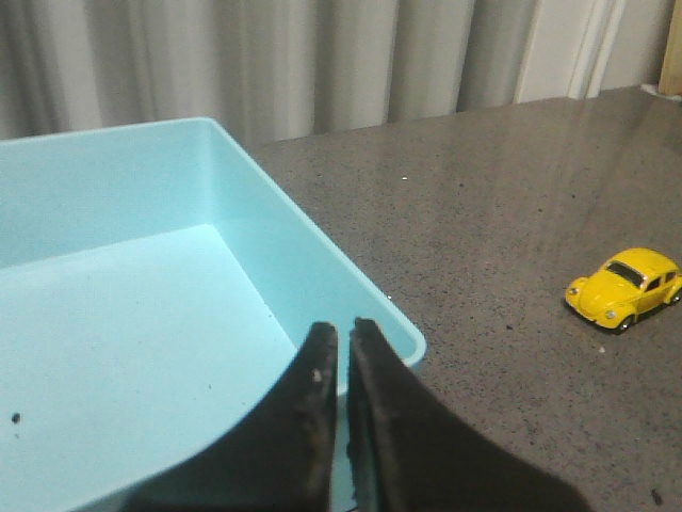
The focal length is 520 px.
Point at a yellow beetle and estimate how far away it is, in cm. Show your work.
Location: (640, 280)
Edges: (609, 259), (638, 314)
Size in the image = √((638 - 609)² + (314 - 259)²) = 62 px
True size ≈ 4.6 cm
Depth = focal length × true size / size in the image = 520 × 4.6 / 62 = 38.6 cm
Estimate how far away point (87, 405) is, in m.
0.31
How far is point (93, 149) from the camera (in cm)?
39.9
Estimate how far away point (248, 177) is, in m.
0.38
